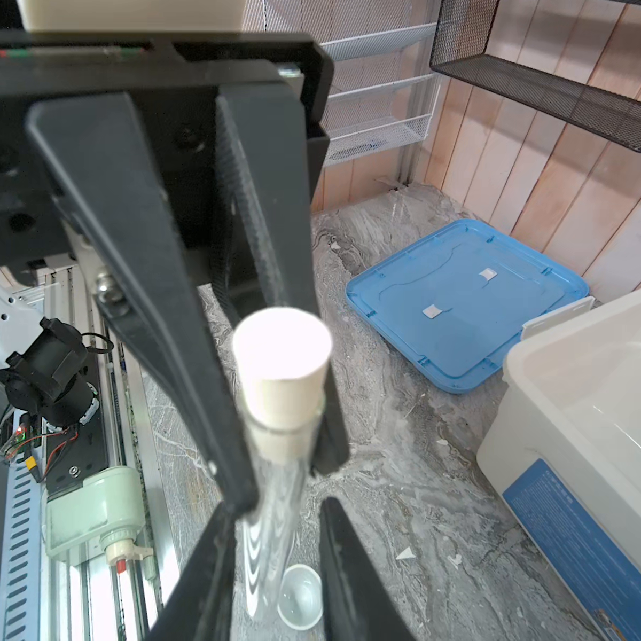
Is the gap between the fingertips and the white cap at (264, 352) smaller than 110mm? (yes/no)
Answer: Yes
